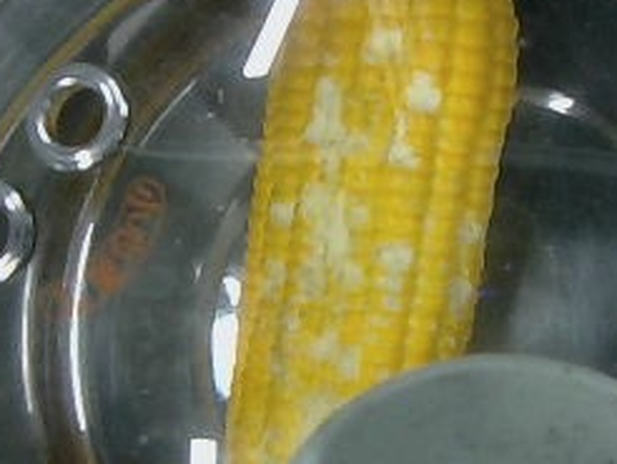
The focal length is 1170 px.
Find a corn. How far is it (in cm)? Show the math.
Location: (395, 68)
Opposite edges: (247, 262), (476, 305)
Size in the image = √((476 − 247)² + (305 − 262)²) = 233 px
Real size ≈ 4.8 cm
Distance from the camera = focal length × real size ÷ size in the image = 1170 × 4.8 ÷ 233 = 24.1 cm
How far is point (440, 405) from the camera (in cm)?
15.4
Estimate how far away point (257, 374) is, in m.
0.240
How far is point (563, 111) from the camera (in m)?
0.284
